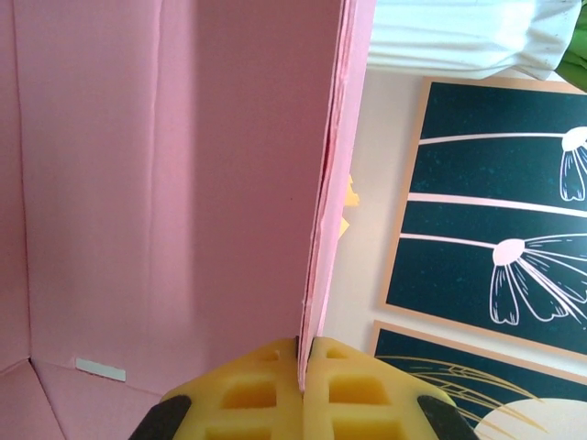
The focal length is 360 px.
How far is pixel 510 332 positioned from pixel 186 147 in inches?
20.86

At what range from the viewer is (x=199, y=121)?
0.324ft

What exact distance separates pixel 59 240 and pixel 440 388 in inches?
22.49

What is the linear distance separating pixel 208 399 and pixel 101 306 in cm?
8.0

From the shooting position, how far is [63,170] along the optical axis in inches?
4.41

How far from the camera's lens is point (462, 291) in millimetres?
492

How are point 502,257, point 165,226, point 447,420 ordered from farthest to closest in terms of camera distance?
point 502,257 > point 165,226 > point 447,420

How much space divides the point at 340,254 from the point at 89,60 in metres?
0.46

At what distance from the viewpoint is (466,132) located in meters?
0.44

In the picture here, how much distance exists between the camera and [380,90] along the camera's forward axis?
0.45 metres

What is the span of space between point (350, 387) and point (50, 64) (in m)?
0.12

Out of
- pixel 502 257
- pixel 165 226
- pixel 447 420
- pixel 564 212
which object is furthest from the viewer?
pixel 502 257

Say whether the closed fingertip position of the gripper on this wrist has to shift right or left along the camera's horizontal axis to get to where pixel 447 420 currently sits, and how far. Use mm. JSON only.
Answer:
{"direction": "right", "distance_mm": 22}

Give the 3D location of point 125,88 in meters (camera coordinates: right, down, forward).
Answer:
(-0.047, -0.038, 0.101)

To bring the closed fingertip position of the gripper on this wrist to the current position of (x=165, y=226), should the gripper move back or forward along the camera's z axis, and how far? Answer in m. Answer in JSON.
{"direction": "forward", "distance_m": 0.017}

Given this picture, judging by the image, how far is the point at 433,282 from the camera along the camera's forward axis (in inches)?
19.74

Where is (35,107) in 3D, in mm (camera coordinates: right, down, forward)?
(-77, -35, 107)

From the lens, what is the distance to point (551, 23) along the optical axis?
0.658 ft

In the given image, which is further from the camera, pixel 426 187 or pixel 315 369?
pixel 426 187

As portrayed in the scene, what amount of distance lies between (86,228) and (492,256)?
48.1 centimetres

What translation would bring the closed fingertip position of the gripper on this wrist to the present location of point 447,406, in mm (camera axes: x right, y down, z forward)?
(23, -4, -34)

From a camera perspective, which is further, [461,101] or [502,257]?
[502,257]

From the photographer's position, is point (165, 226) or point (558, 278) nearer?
point (165, 226)

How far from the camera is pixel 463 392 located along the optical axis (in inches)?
20.94

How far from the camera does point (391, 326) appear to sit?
1.769ft

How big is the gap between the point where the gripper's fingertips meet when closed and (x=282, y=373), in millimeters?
23

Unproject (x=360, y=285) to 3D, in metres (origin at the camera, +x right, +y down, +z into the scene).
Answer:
(0.100, 0.091, 0.535)
